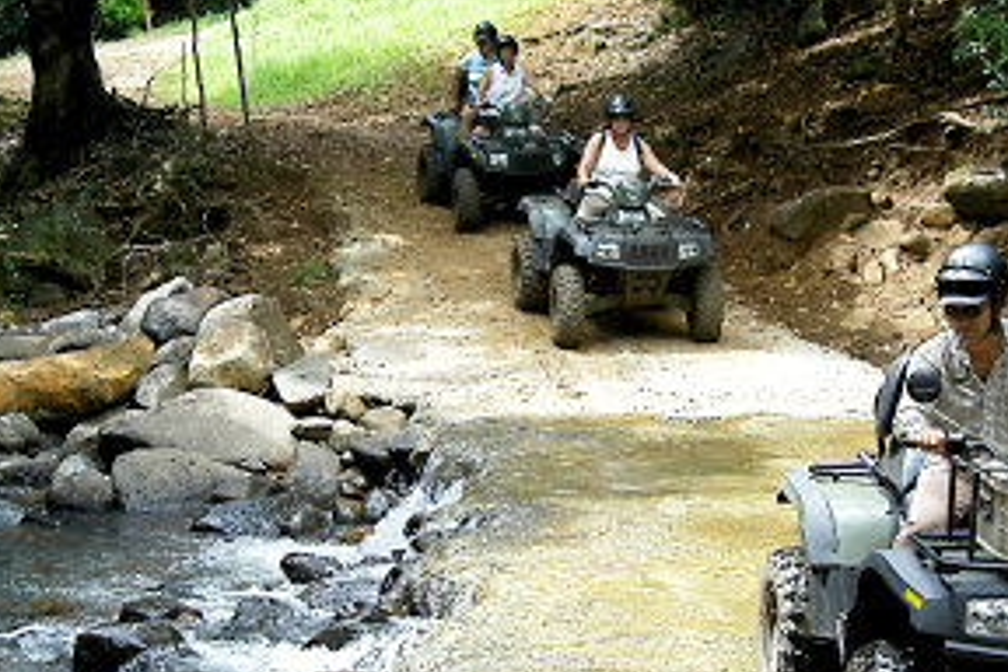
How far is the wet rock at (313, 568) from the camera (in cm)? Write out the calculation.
Edge pixels: (279, 566), (341, 566)
Actual span ≈ 35.5 cm
Apparent span = 341 − 279 = 62 px
Focal length ≈ 1550 px
Depth = focal length × actual span / apparent span = 1550 × 35.5 / 62 = 887.5 cm
